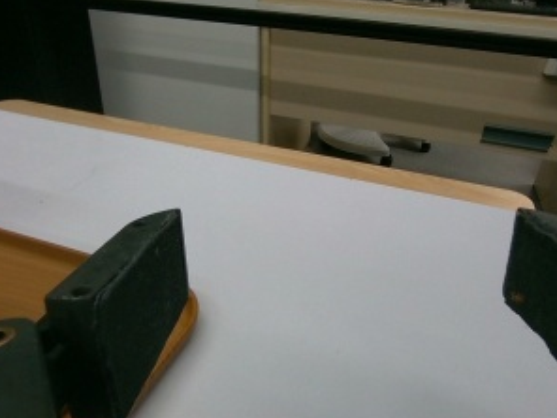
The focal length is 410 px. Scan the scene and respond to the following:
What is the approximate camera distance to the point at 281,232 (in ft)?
1.104

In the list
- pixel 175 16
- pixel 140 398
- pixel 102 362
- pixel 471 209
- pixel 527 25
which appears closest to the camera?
pixel 102 362

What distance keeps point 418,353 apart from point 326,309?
2.41 inches

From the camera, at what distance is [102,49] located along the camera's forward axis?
1657 mm

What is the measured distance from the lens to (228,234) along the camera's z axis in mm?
333

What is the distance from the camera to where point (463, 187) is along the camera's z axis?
18.14 inches

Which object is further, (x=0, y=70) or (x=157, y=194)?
(x=0, y=70)

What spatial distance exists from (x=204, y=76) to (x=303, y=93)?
1.262 ft

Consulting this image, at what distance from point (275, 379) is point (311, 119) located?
136.9cm

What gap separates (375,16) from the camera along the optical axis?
121.2cm

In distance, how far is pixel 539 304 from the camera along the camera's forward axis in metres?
0.083

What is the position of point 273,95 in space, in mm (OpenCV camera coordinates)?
(-14, -423, 1518)

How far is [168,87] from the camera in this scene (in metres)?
1.628

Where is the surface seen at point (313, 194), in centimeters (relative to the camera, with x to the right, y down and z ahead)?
(3.5, -1.4, 39.4)

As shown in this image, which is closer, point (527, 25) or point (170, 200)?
point (170, 200)

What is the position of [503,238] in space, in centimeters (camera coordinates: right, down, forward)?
(19.4, 2.5, 33.6)

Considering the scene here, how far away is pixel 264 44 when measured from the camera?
1.432 m

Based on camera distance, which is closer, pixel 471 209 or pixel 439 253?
pixel 439 253

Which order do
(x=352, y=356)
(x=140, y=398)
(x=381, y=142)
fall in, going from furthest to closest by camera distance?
(x=381, y=142), (x=352, y=356), (x=140, y=398)

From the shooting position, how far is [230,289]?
27.7cm

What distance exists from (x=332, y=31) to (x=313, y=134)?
1.139 metres

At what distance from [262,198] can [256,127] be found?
1219mm

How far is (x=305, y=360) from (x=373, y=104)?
50.60 inches
